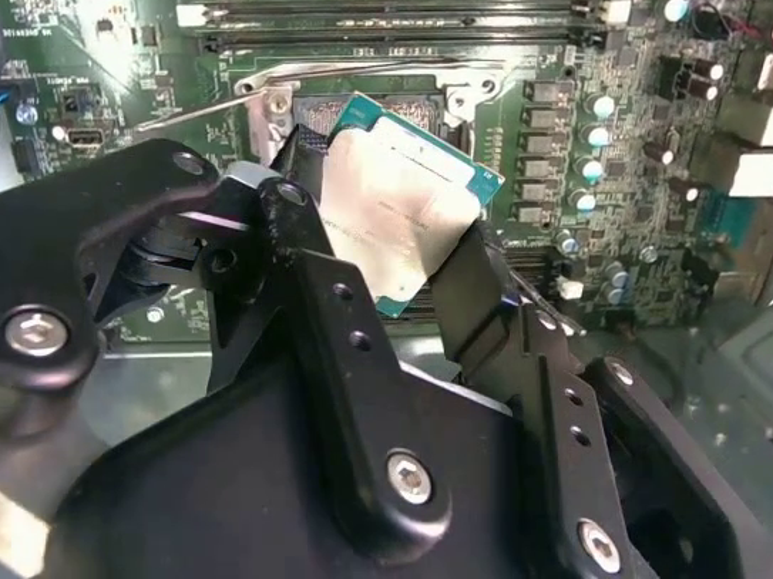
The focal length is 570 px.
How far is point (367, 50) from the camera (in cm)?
21.6
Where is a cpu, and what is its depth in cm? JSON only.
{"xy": [405, 215], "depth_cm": 15.0}
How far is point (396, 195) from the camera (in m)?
0.147
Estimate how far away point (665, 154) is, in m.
0.227
